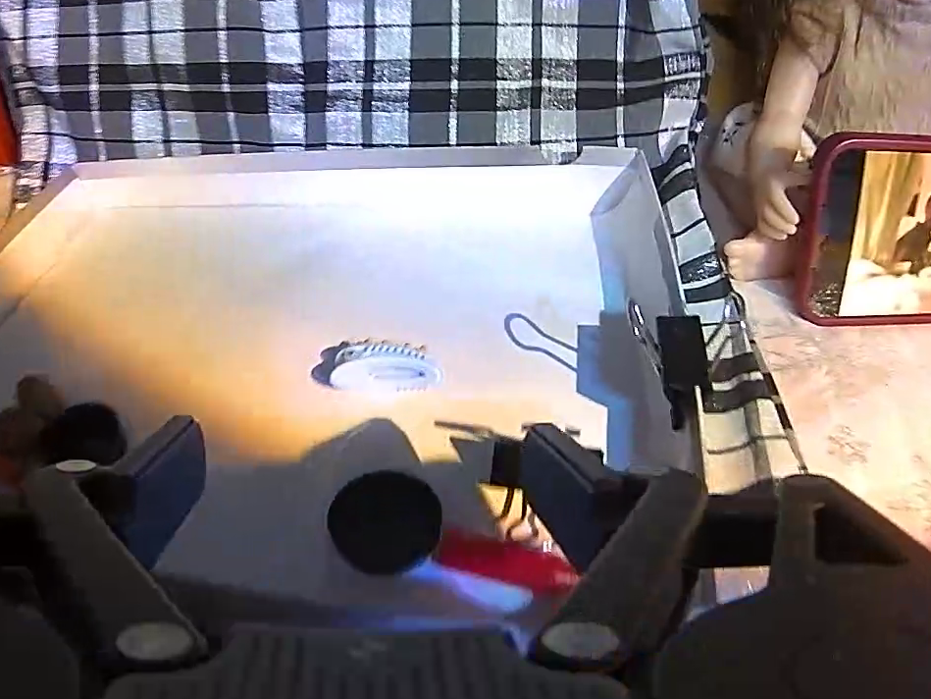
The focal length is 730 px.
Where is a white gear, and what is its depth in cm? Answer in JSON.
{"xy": [376, 365], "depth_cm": 26.4}
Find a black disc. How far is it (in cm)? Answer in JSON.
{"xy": [384, 521], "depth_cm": 20.6}
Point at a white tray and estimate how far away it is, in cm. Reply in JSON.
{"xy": [618, 230], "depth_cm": 30.3}
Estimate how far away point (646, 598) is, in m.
0.06
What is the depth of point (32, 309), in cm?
32.2
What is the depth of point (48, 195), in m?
0.36
